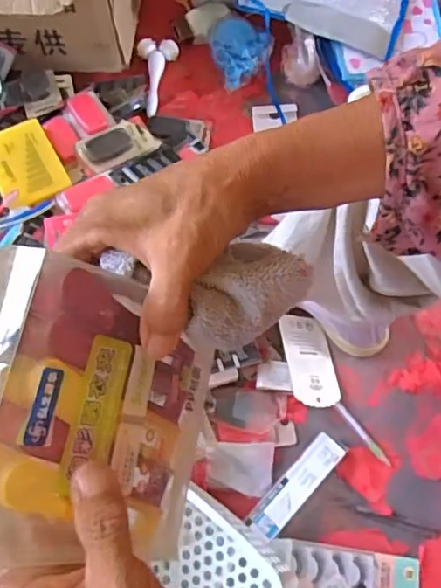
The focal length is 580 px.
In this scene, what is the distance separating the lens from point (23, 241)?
769mm

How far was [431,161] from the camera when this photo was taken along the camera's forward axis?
316 mm

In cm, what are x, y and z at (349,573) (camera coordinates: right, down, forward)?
(15.1, 32.1, 69.8)

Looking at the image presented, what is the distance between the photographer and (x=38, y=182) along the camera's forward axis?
2.562 ft

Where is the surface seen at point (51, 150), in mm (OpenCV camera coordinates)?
(-233, -201, 800)

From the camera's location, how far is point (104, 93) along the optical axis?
0.92m

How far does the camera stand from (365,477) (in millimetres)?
737

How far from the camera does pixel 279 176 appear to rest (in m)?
0.31

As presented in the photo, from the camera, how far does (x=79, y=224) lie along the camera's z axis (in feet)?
0.97

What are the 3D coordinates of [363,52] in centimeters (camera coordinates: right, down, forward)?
(22.2, -37.5, 87.8)

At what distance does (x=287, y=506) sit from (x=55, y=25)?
2.385 ft

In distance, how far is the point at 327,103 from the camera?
0.92 metres

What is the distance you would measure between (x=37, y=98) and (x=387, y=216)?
66.9 centimetres

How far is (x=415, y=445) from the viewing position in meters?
0.75

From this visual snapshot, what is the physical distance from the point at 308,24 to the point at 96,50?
1.079 ft
